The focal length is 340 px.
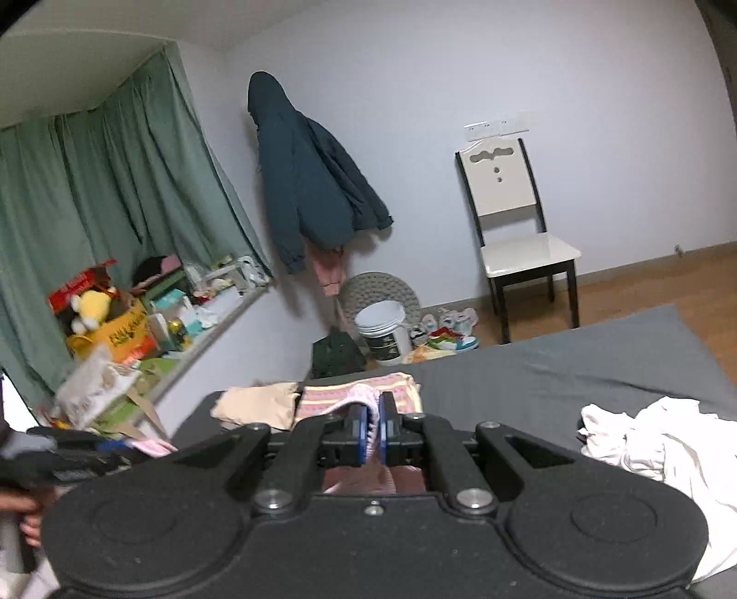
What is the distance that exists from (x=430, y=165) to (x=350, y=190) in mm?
451

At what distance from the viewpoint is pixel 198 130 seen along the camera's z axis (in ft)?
4.151

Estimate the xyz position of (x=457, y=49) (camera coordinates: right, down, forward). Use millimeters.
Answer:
(426, -1371, 1319)

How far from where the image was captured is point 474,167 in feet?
5.146

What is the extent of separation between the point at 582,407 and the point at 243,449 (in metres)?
0.670

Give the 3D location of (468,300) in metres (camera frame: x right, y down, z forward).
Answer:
(0.560, -0.099, 1.981)

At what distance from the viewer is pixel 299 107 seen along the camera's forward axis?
1.603m

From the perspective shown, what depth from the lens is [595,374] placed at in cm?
61.3

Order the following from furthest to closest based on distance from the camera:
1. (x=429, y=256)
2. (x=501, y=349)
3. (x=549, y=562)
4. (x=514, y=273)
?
1. (x=429, y=256)
2. (x=514, y=273)
3. (x=501, y=349)
4. (x=549, y=562)

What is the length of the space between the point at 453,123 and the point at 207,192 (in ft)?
4.134

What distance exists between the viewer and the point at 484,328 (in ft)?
5.870

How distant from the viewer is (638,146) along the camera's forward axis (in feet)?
4.224

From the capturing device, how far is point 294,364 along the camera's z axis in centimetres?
174.2

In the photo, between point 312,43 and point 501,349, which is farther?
point 312,43

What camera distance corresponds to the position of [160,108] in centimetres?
119.3

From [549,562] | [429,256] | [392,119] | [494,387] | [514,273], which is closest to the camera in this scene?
[549,562]

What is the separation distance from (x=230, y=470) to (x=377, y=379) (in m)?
0.736

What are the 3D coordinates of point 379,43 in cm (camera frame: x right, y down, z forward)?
(2.7, -143.5, 136.8)

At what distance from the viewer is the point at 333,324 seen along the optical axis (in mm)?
2182

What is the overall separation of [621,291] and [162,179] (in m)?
2.523

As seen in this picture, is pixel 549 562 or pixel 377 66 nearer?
pixel 549 562

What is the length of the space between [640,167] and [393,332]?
1.712m

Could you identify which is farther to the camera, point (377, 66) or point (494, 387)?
point (377, 66)
